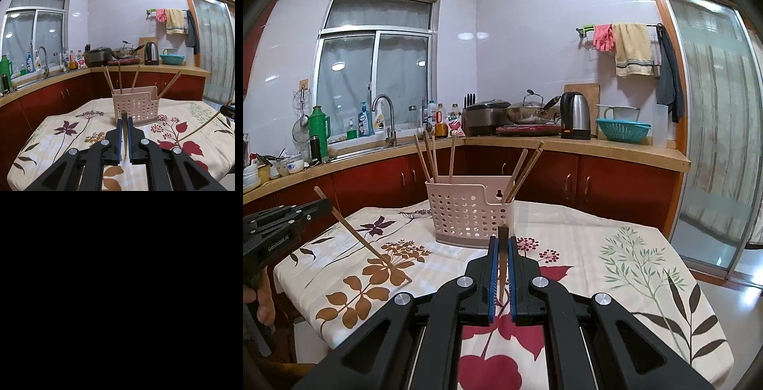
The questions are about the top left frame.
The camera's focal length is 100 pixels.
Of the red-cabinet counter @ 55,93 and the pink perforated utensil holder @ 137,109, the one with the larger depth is the red-cabinet counter.
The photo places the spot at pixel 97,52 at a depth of 113.5 centimetres.
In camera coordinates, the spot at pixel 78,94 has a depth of 96.5 centimetres.
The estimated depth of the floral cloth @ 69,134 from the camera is 38.0 centimetres.
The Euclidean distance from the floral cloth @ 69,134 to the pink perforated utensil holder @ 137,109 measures 29.9 centimetres.
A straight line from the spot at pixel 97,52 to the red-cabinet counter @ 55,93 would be 68.3 centimetres long.
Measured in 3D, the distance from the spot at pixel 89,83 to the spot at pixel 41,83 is 54.5 centimetres.
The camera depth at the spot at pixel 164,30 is 103.6 centimetres.
